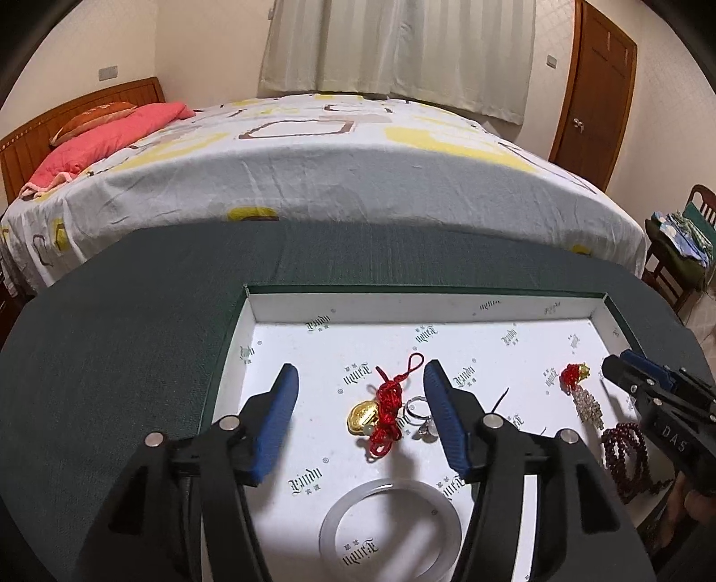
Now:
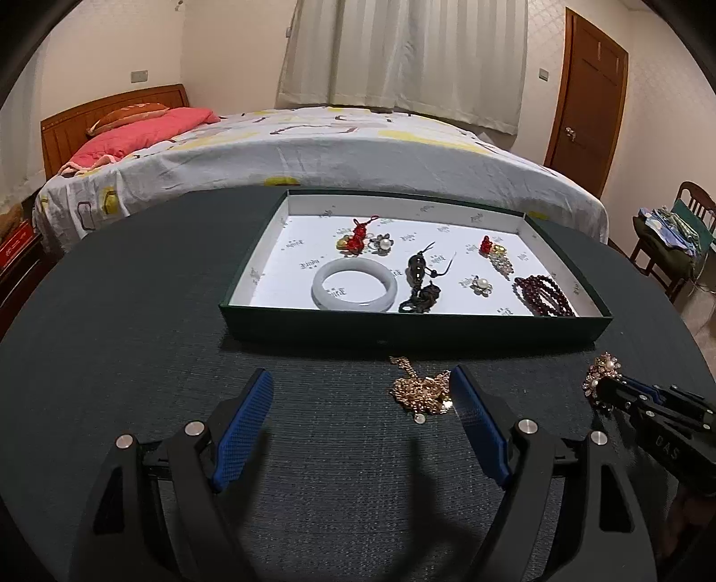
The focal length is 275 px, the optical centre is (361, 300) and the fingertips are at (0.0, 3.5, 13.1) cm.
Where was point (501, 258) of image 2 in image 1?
[588, 397]
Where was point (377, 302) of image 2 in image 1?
[434, 570]
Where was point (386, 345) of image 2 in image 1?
out of view
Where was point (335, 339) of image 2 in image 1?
out of view
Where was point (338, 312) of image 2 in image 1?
out of view
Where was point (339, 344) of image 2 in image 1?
out of view
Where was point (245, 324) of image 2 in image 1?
out of view
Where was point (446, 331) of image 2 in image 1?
out of view
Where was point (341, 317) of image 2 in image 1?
out of view
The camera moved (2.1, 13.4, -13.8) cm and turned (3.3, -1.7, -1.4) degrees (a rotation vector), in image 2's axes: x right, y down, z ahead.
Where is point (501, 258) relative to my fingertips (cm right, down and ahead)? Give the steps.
Match in image 1: (588, 397)
Lens distortion: too large to triangulate
Estimated depth ≈ 27.6 cm
Right of the camera ≈ 15.6 cm
Down from the camera ≈ -4.7 cm
From the fingertips = (right, down, depth) − fingertips = (15.6, -4.7, 27.6) − (0.0, 3.5, 13.1) = (15.6, -8.2, 14.5) cm
Would the fingertips close on that exact spot? no
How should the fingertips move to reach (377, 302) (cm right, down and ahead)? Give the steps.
Match in image 1: (434, 570)
Lens distortion: too large to triangulate
Estimated depth ≈ 20.9 cm
Right of the camera = (x − centre x) × depth / focal length = (377 − 361) × 20.9 / 275 = 1.2 cm
Down from the camera = (y − centre y) × depth / focal length = (302 − 300) × 20.9 / 275 = 0.2 cm
From the fingertips = (right, down, depth) − fingertips = (1.2, 0.2, 20.9) − (0.0, 3.5, 13.1) = (1.2, -3.3, 7.8) cm
Would the fingertips close on that exact spot? no
